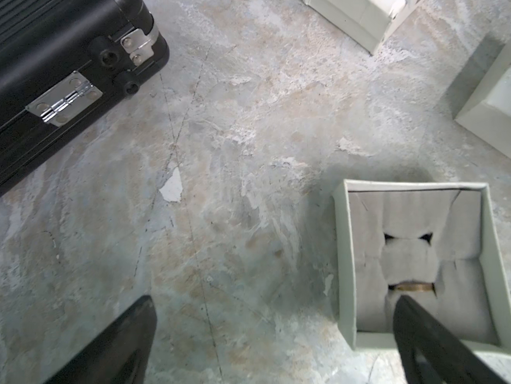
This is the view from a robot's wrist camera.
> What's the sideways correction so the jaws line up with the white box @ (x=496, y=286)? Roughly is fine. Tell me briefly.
Close to 0.10 m to the right.
